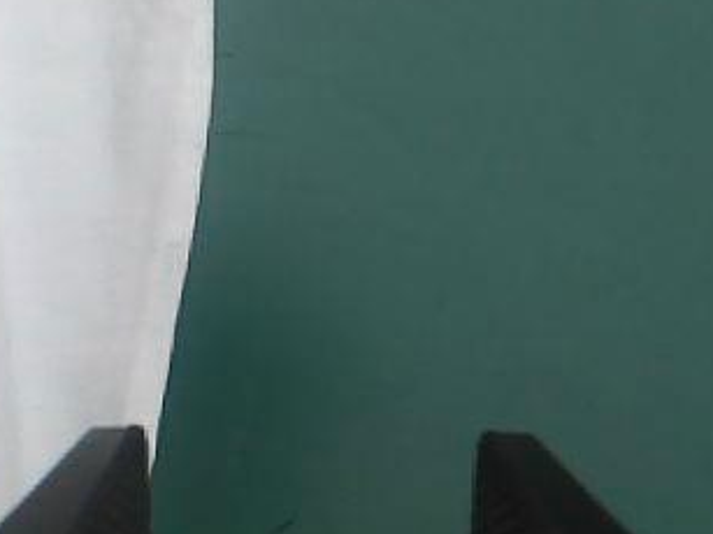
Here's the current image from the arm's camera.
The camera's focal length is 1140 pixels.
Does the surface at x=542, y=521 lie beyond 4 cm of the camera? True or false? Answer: True
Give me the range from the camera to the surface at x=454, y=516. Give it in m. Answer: 0.315 m
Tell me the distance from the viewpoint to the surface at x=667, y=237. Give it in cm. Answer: 32.4 cm
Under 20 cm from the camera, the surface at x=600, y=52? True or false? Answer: False
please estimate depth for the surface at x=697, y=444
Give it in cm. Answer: 32.5 cm
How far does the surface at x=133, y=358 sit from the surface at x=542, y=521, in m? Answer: 0.206 m
